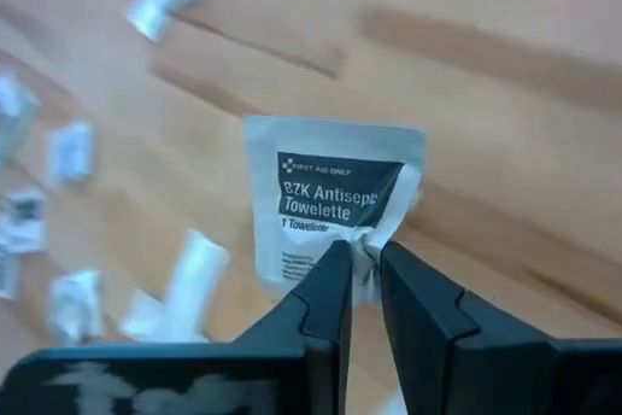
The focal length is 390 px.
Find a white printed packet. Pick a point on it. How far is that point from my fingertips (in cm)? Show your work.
Where the fingertips would meet: at (374, 261), depth ≈ 10.9 cm
White printed packet: at (336, 169), depth ≈ 11.0 cm
Ahead = object depth − fingertip depth = 11.0 − 10.9 = 0.1 cm
Right of the fingertips ≈ -1.0 cm
Down from the fingertips ≈ -2.6 cm
Distance = √(ahead² + right² + down²) = √(0.1² + (-1.0)² + (-2.6)²) = 2.8 cm
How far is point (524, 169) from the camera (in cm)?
17.1
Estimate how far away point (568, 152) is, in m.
0.164
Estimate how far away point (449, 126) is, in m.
0.188
